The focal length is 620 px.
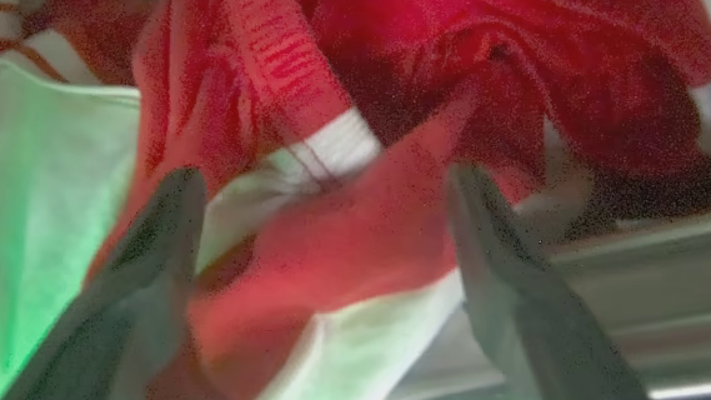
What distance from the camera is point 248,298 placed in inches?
4.33

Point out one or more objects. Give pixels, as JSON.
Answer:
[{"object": "red garment", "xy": [492, 1]}, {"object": "woven lettering", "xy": [279, 50]}]

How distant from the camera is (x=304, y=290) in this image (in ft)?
0.360

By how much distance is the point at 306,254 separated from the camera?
0.361ft

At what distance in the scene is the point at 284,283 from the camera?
0.360 feet
